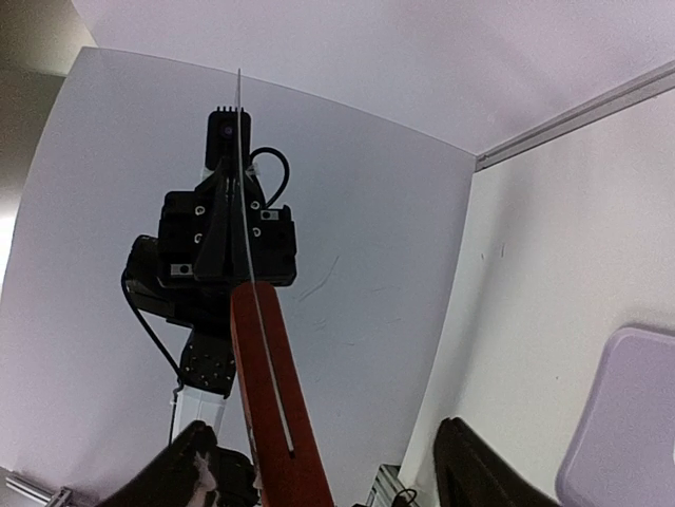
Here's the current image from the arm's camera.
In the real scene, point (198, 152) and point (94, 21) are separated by 15.1 inches, point to point.
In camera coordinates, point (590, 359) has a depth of 13.8 inches.
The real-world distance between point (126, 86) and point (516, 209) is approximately 32.8 inches.
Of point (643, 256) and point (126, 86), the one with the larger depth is point (126, 86).
